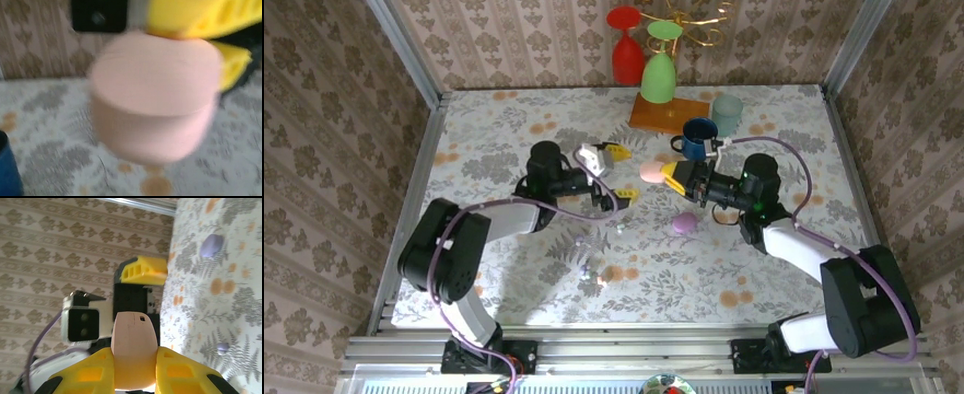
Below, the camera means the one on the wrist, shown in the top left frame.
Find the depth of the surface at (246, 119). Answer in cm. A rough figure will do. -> Approx. 48cm
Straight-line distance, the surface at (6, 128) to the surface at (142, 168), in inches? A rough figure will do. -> Approx. 11in
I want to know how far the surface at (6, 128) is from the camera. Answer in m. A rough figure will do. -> Approx. 0.50m
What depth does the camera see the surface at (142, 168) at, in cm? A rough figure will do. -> Approx. 39cm
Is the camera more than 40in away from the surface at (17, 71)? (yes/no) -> No
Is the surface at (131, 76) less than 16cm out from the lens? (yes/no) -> Yes
